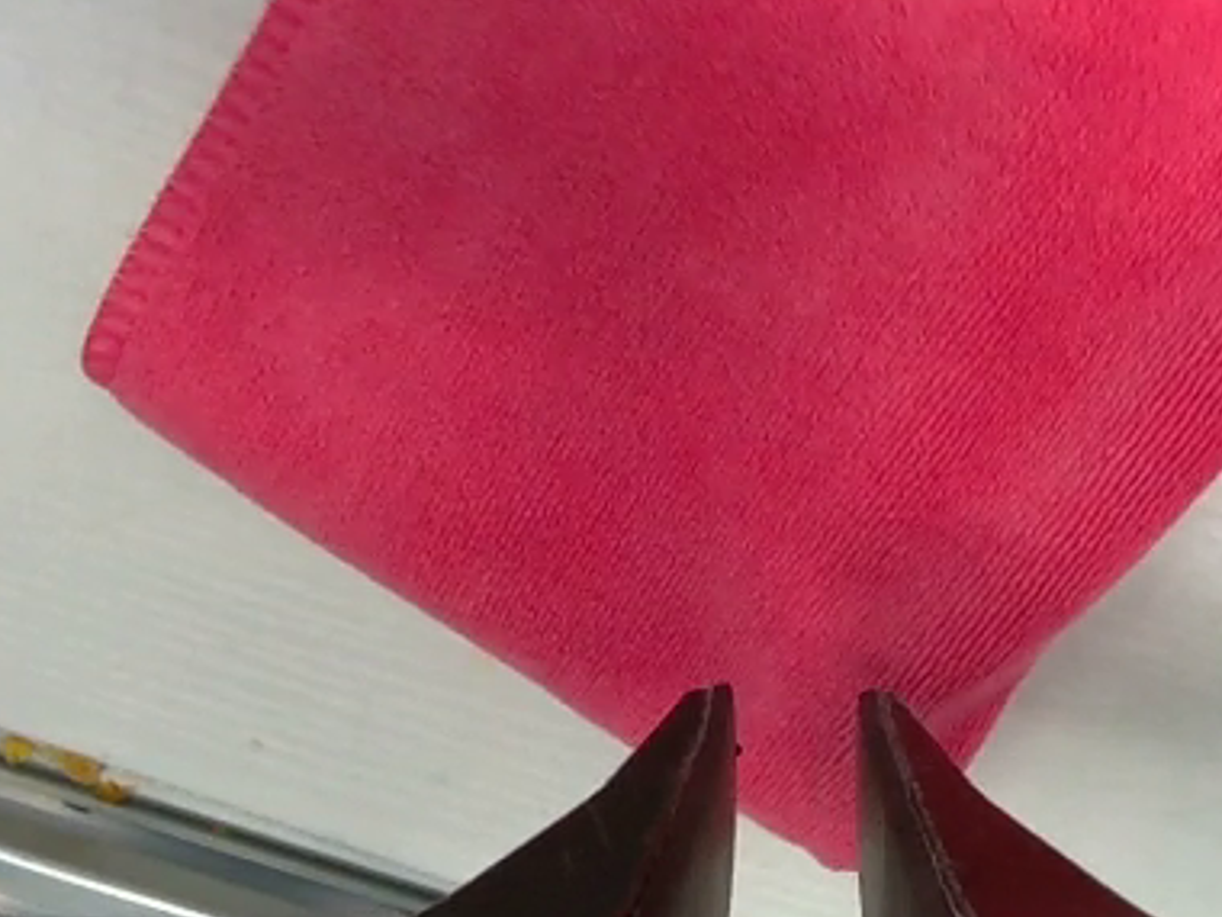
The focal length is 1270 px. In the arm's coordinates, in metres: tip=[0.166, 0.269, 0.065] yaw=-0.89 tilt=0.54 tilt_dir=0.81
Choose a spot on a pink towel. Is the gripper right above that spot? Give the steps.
Pink towel: pixel (747, 226)
Going straight down, the gripper lands at: (815, 605)
Offset right in the image ≈ -0.009 m
Offset up in the image ≈ 0.054 m
Image right, in the arm's axes = (cos(yaw), sin(yaw)) = (cos(-0.89), sin(-0.89)) = (0.629, -0.777)
Image up, in the arm's axes = (-sin(yaw), cos(yaw)) = (0.777, 0.629)
Move = offset right * image right + offset up * image up = -0.009 * (0.629, -0.777) + 0.054 * (0.777, 0.629) = (0.036, 0.041) m
New position = tip + move = (0.166, 0.269) + (0.036, 0.041) = (0.202, 0.310) m
Length of the move = sqrt(0.036^2 + 0.041^2) = 0.055 m
Lined up (within 0.02 m)? 0.055 >= 0.02, so no
